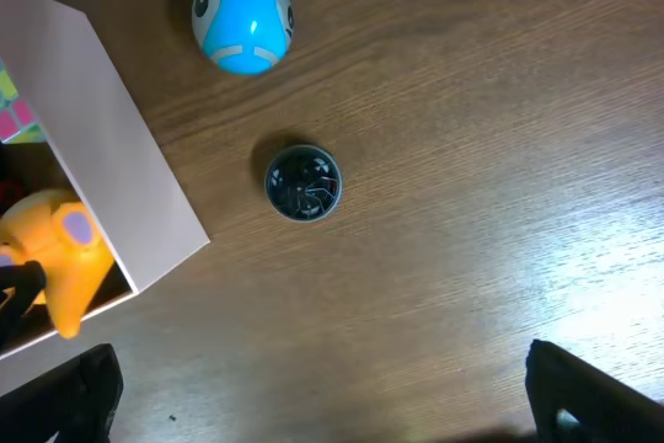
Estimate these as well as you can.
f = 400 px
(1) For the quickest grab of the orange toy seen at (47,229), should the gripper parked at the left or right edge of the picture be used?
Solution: left
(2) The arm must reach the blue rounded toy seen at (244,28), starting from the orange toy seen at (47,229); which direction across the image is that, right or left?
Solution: right
